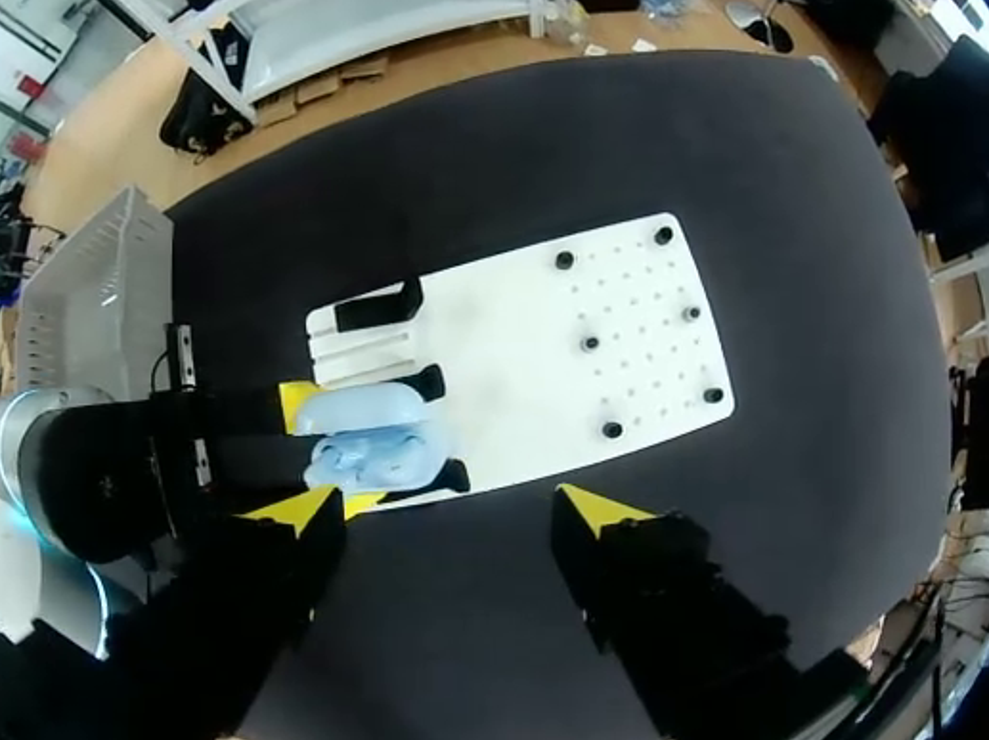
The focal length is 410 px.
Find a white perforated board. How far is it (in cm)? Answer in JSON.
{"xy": [507, 322], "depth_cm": 27.8}
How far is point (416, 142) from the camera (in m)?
0.32
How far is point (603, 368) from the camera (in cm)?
26.4
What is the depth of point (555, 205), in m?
0.29
